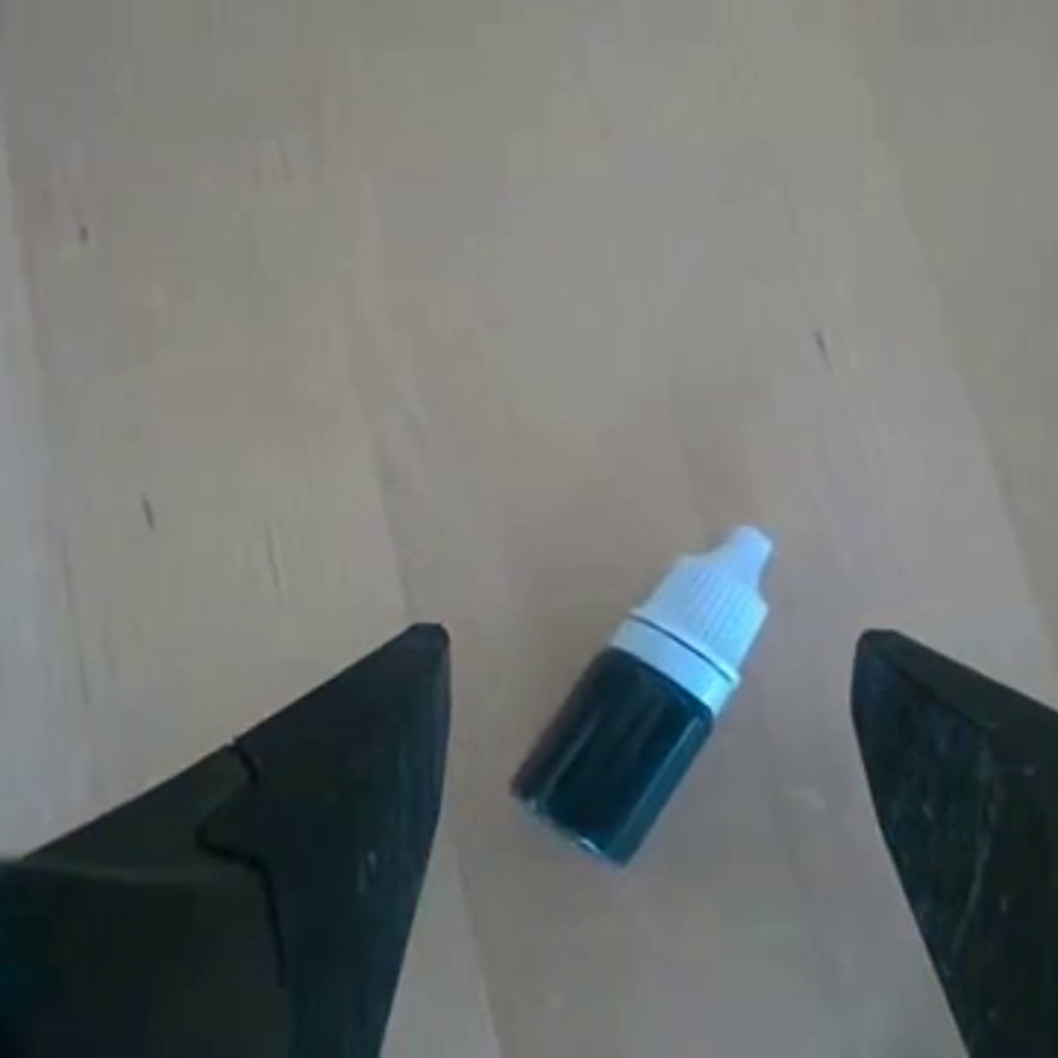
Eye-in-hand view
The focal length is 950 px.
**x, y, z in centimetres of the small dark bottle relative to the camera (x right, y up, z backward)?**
0.7, -2.6, -12.1

